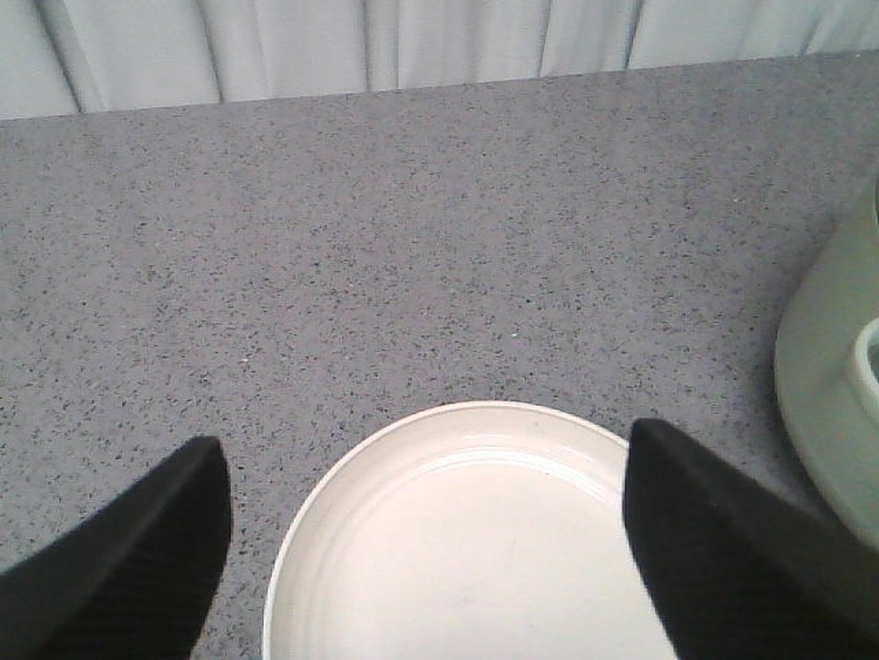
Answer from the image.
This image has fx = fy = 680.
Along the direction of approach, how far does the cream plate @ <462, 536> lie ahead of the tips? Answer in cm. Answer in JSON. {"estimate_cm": 15.4}
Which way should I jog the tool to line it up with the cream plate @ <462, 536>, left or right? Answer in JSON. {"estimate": "right"}
